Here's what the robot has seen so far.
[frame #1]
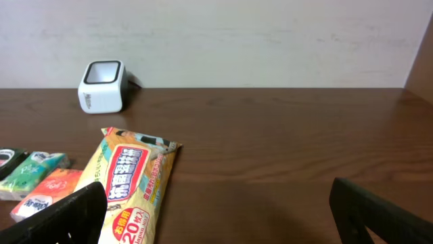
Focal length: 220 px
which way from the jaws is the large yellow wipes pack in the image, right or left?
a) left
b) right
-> a) left
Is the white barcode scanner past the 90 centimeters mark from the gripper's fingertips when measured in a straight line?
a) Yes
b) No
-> b) No
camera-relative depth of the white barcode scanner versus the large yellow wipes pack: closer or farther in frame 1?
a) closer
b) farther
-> b) farther
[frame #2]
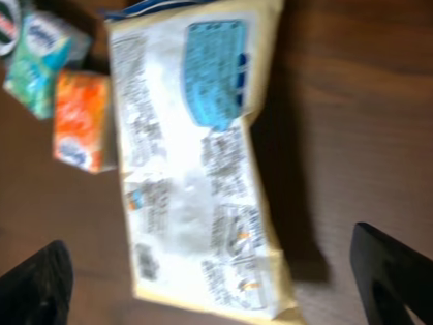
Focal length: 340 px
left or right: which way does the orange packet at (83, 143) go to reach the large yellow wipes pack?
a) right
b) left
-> a) right
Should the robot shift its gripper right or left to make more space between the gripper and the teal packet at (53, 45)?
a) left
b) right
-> b) right
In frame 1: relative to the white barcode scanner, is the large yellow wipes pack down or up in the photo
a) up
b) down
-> b) down
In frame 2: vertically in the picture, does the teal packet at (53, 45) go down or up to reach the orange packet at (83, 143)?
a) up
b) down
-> b) down
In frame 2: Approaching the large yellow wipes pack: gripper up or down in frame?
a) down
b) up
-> b) up
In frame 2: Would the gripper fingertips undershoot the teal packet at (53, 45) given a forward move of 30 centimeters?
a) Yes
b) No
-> b) No
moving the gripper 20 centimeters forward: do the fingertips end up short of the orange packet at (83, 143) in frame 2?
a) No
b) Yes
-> a) No
